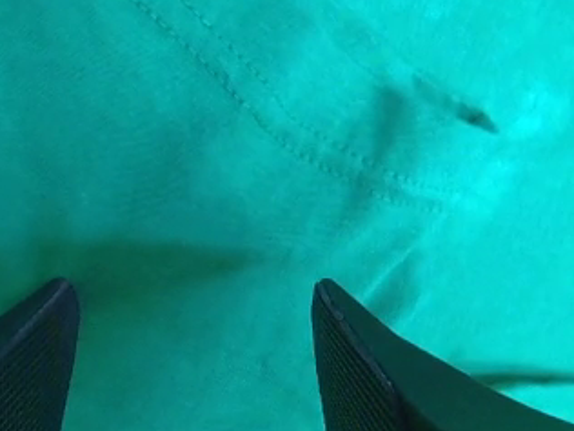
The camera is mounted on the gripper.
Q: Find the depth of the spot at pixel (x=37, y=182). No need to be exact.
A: 5 in.
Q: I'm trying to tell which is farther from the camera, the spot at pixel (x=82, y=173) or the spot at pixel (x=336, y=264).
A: The spot at pixel (x=336, y=264).
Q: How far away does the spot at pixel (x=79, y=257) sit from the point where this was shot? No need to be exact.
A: 6 in.
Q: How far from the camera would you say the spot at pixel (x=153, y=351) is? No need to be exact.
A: 6 in.
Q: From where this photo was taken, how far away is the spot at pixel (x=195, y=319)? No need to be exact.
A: 6 in.
